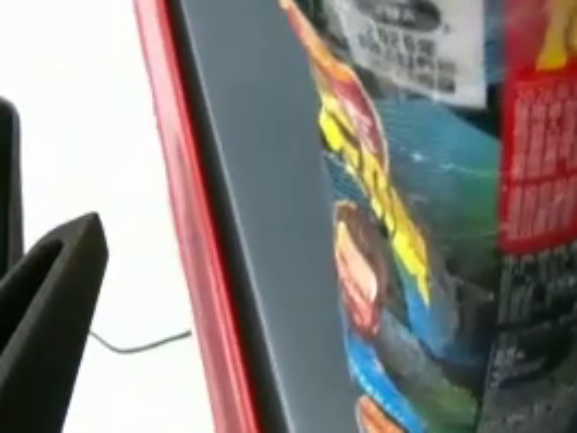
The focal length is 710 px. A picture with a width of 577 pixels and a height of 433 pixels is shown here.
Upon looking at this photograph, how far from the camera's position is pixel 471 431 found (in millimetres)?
156

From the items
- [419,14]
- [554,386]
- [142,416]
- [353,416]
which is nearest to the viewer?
[419,14]

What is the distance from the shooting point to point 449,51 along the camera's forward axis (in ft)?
0.265

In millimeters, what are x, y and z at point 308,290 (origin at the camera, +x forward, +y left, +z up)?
(262, -8, -28)

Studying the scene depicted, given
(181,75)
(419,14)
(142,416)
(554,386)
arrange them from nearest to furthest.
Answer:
1. (419,14)
2. (554,386)
3. (181,75)
4. (142,416)

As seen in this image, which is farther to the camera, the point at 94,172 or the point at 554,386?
the point at 94,172

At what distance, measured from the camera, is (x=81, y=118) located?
5.326 feet

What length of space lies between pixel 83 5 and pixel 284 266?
1.717 m

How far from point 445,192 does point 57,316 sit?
6.0 cm

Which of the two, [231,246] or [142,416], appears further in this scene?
[142,416]

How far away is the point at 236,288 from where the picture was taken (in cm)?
28.9

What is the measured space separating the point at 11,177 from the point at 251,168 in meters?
0.254

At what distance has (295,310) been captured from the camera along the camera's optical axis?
10.21 inches

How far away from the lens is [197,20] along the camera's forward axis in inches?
14.20

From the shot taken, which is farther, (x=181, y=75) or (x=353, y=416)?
(x=181, y=75)

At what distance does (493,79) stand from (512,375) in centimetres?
7.2

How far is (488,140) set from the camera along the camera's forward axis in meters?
0.090

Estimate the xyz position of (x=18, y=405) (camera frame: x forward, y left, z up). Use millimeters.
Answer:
(95, 36, -25)

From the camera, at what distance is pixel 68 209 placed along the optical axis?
1.499m

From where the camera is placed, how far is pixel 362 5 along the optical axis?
0.267ft

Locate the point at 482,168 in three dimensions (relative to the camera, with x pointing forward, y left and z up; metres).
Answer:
(0.093, -0.026, 0.006)

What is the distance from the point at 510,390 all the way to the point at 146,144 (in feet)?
4.737

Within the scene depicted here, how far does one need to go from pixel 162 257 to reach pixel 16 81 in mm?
680
